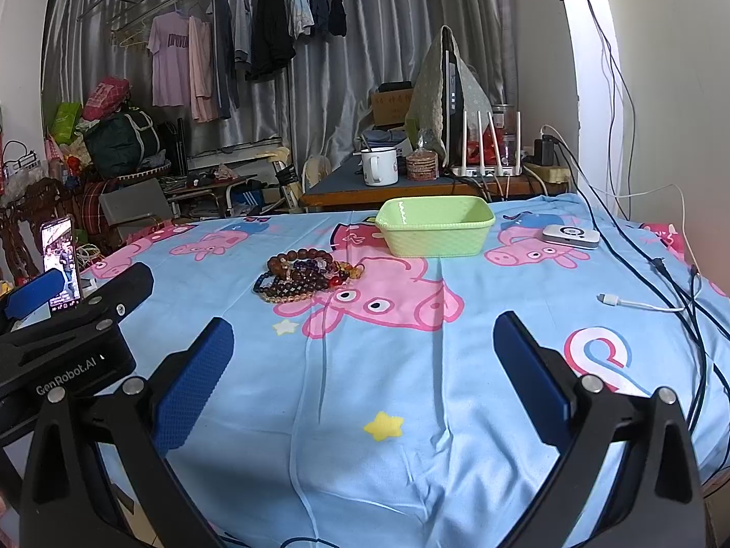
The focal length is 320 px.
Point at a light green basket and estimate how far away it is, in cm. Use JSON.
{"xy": [457, 226], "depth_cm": 39.8}
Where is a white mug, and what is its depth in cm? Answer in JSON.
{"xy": [378, 161], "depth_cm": 73.2}
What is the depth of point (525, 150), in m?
0.782
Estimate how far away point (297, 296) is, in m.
0.369
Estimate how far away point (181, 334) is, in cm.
30.3
